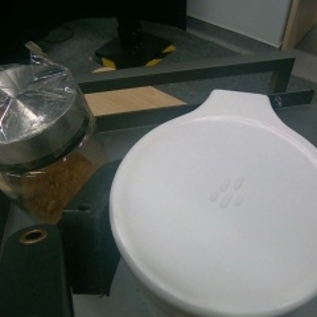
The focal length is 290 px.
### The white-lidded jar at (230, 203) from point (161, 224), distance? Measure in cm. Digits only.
1.8

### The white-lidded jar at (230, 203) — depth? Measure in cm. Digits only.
7.3

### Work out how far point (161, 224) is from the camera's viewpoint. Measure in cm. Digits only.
7.0

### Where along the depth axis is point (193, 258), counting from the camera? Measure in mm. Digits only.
64

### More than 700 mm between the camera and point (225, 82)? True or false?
true

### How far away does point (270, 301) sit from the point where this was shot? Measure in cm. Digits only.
5.6

